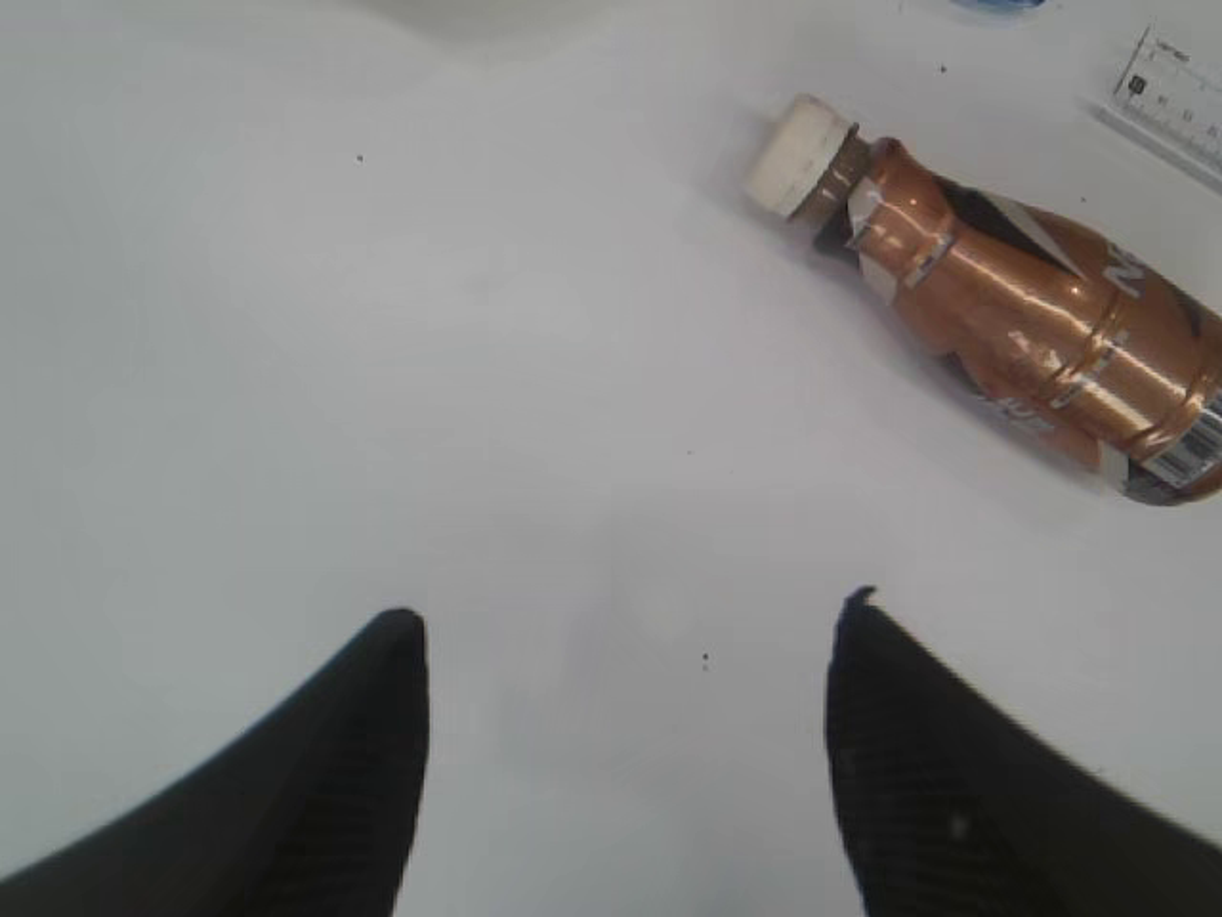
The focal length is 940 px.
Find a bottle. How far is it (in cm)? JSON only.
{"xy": [1058, 329], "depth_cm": 25.5}
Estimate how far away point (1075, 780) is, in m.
0.080
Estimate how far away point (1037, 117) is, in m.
0.308
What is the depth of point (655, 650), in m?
0.303
